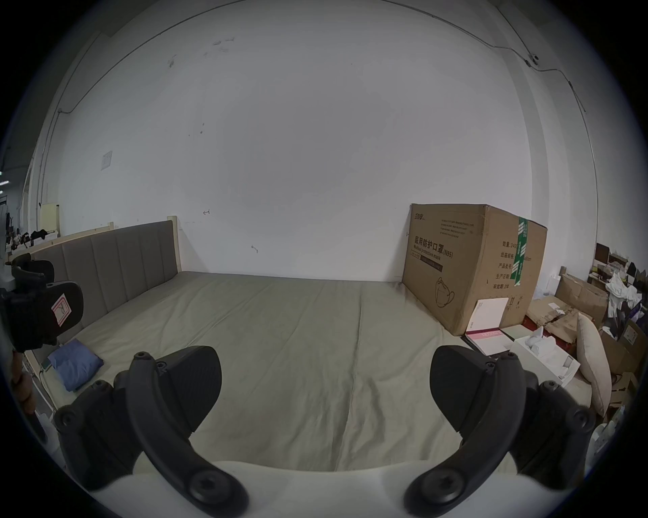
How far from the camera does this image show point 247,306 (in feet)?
2.463

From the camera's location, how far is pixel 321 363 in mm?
474

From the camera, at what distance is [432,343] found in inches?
21.53

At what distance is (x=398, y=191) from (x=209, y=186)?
1.150 m

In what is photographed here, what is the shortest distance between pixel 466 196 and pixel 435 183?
26.2 centimetres

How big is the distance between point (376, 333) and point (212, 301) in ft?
2.287

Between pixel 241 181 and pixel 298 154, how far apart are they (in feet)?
1.188

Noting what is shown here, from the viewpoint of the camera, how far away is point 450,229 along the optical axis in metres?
0.688

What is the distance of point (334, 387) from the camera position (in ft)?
1.298

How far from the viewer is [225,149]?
94.1 centimetres

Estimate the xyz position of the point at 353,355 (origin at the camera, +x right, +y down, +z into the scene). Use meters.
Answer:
(0.086, 0.281, 0.514)

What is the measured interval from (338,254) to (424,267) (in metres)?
0.490

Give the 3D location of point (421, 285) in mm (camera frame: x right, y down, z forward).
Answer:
(505, 134, 911)

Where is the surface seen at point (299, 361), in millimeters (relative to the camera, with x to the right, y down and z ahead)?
(-68, 281, 479)

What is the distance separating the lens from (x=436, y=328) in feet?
2.096

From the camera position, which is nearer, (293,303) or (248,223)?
(293,303)

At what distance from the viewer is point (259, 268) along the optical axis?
1.131 m

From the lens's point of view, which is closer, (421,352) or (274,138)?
(421,352)

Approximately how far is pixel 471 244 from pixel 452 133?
925 millimetres

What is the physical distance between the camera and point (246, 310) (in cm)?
71.2

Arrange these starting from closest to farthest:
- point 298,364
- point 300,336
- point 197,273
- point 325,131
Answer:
point 298,364, point 300,336, point 325,131, point 197,273

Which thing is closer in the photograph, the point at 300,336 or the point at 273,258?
the point at 300,336

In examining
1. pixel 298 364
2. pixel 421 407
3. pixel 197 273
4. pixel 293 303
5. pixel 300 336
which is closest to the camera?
pixel 421 407
